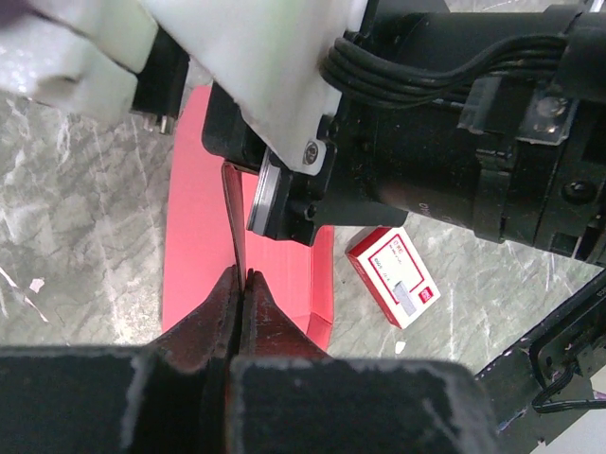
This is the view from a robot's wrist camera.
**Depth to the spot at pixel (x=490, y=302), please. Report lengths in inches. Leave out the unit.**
13.3

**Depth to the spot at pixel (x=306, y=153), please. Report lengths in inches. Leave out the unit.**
4.0

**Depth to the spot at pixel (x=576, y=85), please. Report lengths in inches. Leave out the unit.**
3.3

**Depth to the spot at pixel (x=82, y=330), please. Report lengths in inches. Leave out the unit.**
8.5

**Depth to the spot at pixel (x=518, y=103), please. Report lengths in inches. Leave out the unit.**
3.5

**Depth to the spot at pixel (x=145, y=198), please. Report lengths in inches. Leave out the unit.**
8.5

